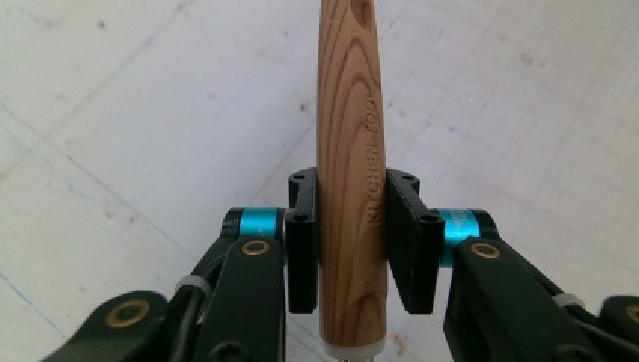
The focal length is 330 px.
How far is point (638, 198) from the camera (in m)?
0.18
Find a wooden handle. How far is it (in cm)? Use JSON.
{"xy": [351, 160], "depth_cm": 9.1}
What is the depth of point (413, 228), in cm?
7.6
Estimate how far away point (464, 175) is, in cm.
18.1
